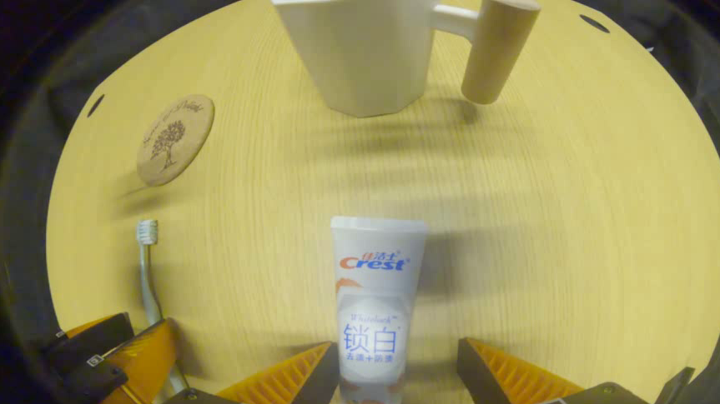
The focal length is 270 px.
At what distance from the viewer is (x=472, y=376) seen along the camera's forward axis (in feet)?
0.275

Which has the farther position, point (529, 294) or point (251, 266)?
point (251, 266)

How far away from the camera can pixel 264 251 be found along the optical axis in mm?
128

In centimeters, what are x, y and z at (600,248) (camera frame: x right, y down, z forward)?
(13.1, 2.4, 10.0)

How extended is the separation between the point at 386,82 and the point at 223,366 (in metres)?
0.196

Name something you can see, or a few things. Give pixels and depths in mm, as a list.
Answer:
- cup [362, 38]: 80 mm
- toothpaste [374, 325]: 98 mm

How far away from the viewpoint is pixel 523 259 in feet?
0.354

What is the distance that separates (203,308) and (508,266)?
0.561ft

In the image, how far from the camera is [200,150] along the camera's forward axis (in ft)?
0.501

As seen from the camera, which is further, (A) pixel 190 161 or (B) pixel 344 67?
(A) pixel 190 161

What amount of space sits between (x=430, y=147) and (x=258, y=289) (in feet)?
0.392

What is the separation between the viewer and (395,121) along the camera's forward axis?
13.5cm

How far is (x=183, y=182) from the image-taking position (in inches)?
5.89

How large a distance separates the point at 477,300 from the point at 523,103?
0.130 m

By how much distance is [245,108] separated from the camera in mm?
154

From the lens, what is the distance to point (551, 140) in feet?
0.393

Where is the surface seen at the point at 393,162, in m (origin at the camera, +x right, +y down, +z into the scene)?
(0.016, -0.022, 0.129)
